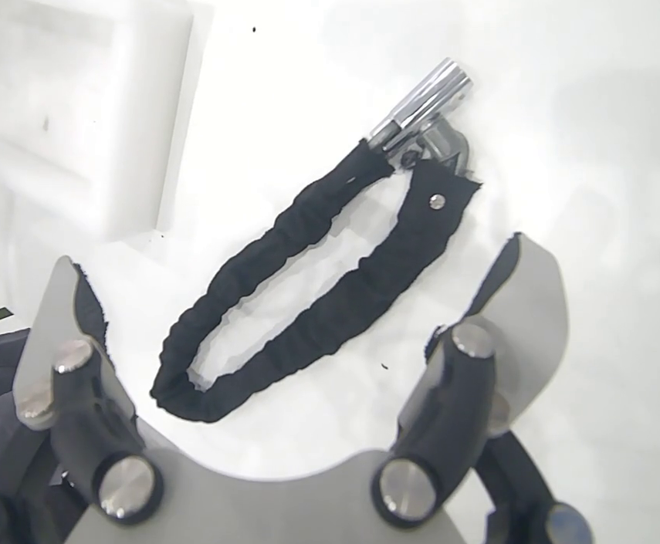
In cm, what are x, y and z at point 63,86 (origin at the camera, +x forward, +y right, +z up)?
(24.7, -20.6, 14.4)

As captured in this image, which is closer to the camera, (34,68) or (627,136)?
(627,136)

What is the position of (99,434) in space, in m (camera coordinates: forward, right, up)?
(0.063, -0.041, -0.030)

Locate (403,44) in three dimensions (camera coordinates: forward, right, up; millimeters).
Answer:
(185, 38, 116)

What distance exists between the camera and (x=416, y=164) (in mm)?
191

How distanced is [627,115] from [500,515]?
0.571 ft

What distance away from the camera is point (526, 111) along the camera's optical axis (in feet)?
0.59

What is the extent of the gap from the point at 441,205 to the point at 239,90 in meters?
0.14

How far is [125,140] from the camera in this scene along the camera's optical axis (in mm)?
208

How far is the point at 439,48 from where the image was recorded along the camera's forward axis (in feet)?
0.59

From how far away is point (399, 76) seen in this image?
0.19m

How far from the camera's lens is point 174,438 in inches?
13.35

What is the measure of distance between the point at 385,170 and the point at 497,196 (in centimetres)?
5.6

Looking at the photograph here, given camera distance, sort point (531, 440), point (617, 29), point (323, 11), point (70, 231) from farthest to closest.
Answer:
point (70, 231) > point (531, 440) > point (323, 11) > point (617, 29)

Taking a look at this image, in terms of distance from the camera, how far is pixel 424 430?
69mm

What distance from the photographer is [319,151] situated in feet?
0.70

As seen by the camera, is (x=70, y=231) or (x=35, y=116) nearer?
(x=35, y=116)

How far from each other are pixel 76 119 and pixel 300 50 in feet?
0.62

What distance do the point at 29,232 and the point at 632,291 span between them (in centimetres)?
47.2

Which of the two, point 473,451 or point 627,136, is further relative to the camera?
point 627,136

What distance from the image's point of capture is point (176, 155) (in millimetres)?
247

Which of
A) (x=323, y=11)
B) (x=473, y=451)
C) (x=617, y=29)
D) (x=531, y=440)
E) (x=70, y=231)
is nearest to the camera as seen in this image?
(x=473, y=451)

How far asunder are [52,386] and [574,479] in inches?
10.40
